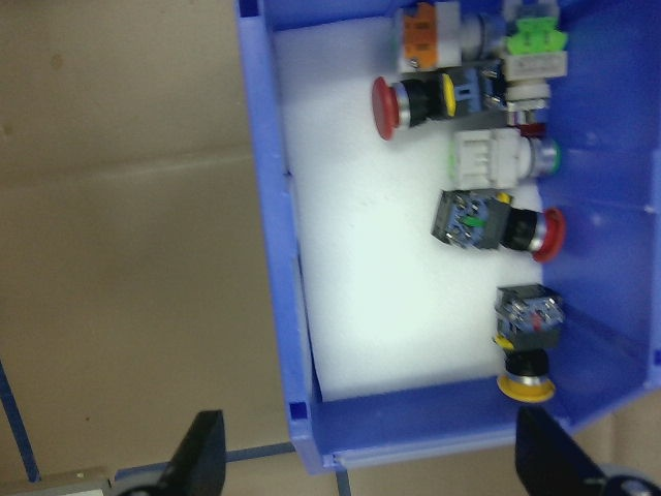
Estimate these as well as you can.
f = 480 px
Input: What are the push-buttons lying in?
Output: The push-buttons are lying in a blue bin.
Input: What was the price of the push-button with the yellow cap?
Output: Can't tell from the photo.
Input: What's the depth of the colourful push-buttons at (485, 221) in this frame in inches? Digits only.
Output: 12.1
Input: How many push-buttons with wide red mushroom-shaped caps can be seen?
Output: There are two push-buttons with wide red caps.
Input: Is the distance from the camera to the point at (28, 382) smaller than the distance from the camera to the point at (382, 113)?
Output: no
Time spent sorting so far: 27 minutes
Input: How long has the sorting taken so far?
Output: The sorting has taken 27 minutes so far.
